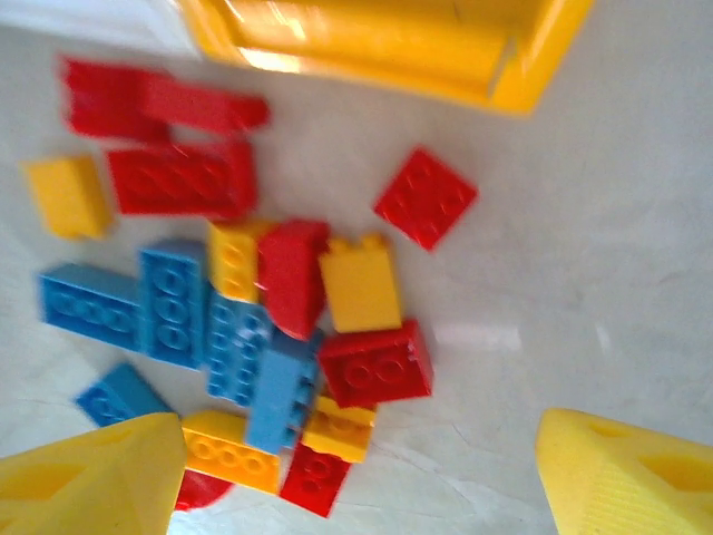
> If the wrist camera were rolled a full turn about its viewing axis before the shot, which side of the yellow two-stud brick seen at (70,200) would the red lego seen at (427,197) appear on, left or right?
Right
> Sweeping your eyes across this photo in one direction, from which side, right or left, should you start so that the yellow two-stud brick seen at (70,200) is seen before the red lego seen at (427,197)?
Left
